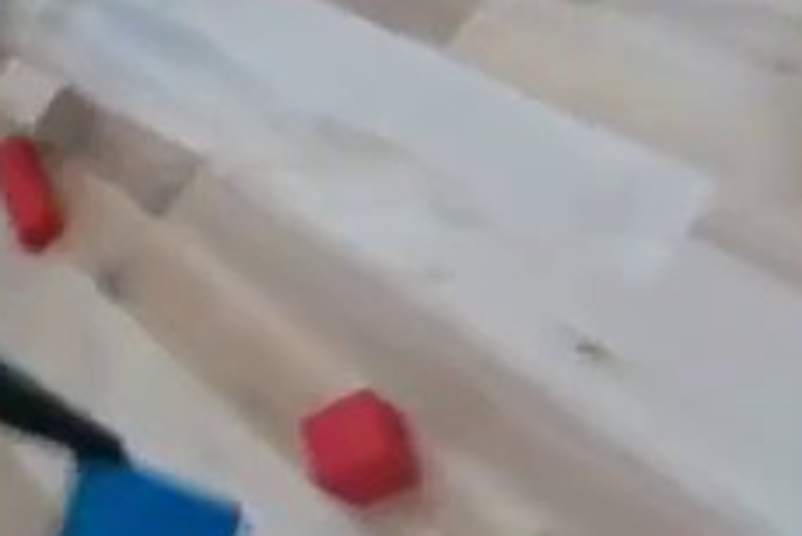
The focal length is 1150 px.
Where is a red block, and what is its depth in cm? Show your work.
Pixel: (362, 460)
Edges: (308, 470), (409, 430)
Span in the image = sqrt((409 - 308)^2 + (470 - 430)^2) = 109 px
Real span: about 3.9 cm
Depth = focal length * real span / span in the image = 1150 * 3.9 / 109 = 41.1 cm
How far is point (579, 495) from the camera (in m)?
0.384
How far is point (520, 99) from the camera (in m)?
0.458
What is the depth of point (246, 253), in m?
0.513
